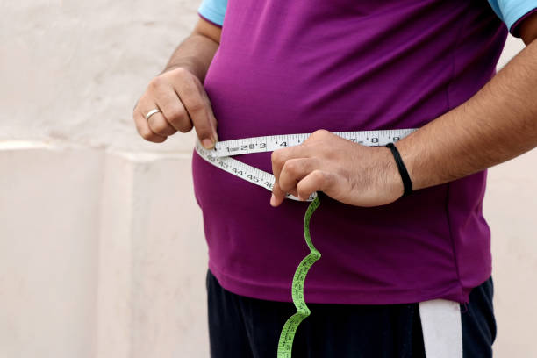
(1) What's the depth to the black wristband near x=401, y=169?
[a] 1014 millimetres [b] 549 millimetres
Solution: [a] 1014 millimetres
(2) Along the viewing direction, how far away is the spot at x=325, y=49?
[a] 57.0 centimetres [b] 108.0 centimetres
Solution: [b] 108.0 centimetres
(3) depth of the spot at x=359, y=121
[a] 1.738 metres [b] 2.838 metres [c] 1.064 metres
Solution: [c] 1.064 metres
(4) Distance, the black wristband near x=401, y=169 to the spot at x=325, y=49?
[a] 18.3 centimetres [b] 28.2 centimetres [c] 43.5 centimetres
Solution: [a] 18.3 centimetres
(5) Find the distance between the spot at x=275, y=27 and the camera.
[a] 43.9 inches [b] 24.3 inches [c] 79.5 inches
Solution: [a] 43.9 inches
